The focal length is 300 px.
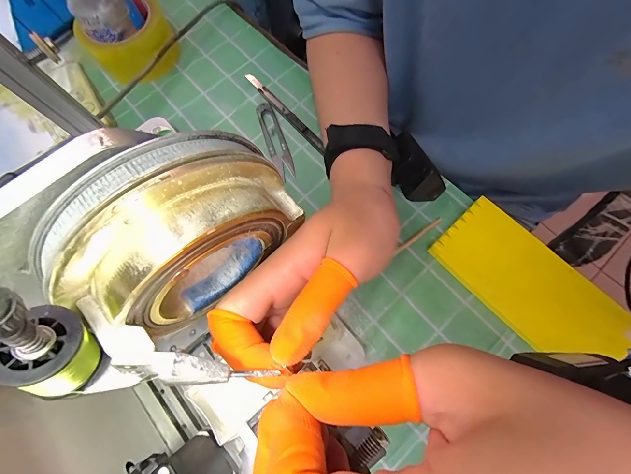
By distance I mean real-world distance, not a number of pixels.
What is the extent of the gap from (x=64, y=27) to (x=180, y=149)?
0.457m

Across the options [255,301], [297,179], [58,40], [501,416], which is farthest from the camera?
[58,40]

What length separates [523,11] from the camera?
19.0 cm

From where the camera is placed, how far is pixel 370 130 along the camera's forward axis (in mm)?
235

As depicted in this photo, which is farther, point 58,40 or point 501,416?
point 58,40

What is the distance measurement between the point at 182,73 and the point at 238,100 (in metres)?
0.086

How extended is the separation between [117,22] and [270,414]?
420 mm

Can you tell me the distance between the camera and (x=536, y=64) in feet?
0.694

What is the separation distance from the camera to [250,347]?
14.5 cm

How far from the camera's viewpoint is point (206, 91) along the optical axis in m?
0.371

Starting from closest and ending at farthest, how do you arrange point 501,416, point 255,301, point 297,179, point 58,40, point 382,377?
point 501,416
point 382,377
point 255,301
point 297,179
point 58,40

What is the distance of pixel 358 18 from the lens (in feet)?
0.908

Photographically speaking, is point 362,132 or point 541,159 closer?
point 362,132

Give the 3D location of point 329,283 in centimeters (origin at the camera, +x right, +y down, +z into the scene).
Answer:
(0.7, 2.3, 14.9)

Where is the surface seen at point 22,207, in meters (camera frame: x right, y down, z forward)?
(-0.102, -0.010, 0.103)

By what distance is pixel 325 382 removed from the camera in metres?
0.118

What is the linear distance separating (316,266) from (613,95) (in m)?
0.231

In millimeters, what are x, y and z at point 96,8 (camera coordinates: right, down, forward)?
(-226, -236, 307)

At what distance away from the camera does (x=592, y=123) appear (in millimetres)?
221

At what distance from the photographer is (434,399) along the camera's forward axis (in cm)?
10.0

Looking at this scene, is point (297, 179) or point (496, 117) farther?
point (297, 179)

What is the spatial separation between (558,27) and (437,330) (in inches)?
9.50

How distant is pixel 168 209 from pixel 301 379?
87 millimetres
